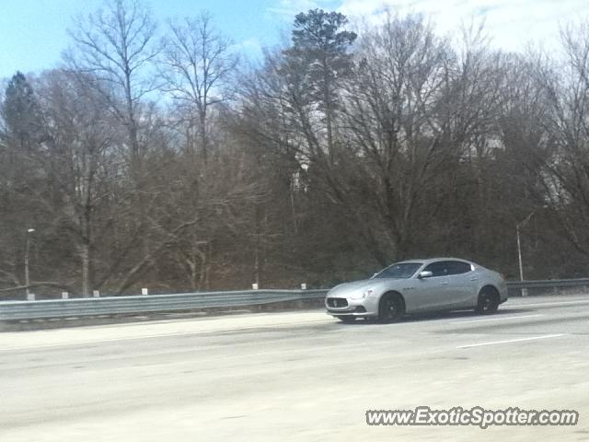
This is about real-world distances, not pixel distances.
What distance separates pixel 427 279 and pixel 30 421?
37.2 feet

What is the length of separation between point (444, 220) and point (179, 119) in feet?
53.4

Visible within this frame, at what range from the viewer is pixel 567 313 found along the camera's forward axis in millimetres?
19156

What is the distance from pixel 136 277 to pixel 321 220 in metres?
14.0

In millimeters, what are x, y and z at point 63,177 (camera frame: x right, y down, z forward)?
(-9120, -1723, 30281)

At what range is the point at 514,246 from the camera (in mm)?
49875

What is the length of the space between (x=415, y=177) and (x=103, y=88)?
15701 millimetres

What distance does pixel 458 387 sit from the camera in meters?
9.30

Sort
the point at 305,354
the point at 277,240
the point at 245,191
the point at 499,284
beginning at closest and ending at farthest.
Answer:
1. the point at 305,354
2. the point at 499,284
3. the point at 245,191
4. the point at 277,240

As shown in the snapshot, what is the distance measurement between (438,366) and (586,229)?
3705 cm

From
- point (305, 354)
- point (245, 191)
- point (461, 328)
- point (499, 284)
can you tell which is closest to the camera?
point (305, 354)

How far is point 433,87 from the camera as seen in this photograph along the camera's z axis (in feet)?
114

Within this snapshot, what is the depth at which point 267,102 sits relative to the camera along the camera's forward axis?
119 feet

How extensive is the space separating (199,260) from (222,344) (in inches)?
813

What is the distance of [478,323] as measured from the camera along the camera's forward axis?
1694 centimetres

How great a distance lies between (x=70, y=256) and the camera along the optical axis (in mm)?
31969

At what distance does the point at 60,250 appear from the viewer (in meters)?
32.2

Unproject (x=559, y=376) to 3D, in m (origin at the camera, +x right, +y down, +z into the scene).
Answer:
(3.40, 1.99, 9.88)

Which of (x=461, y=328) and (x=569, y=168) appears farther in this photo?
(x=569, y=168)

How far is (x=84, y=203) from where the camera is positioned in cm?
3003

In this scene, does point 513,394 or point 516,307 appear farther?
point 516,307

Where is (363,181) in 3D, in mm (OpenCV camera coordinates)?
(3365, -1894, 37219)
